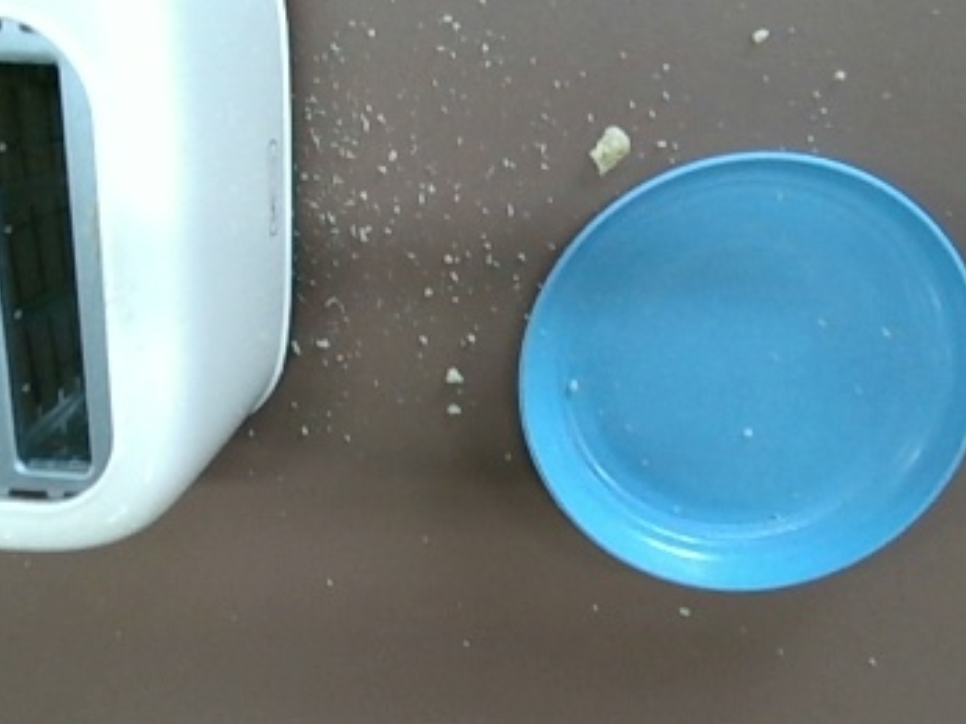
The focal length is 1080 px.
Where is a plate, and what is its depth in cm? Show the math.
Pixel: (759, 362)
Opposite edges: (753, 153), (753, 589)
Span in the image = 589 − 153 = 436 px
Real span ≈ 19.6 cm
Depth = focal length × real span / span in the image = 1080 × 19.6 / 436 = 48.6 cm
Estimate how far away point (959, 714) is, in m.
0.535
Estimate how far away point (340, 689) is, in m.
0.558
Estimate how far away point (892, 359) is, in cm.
47.0
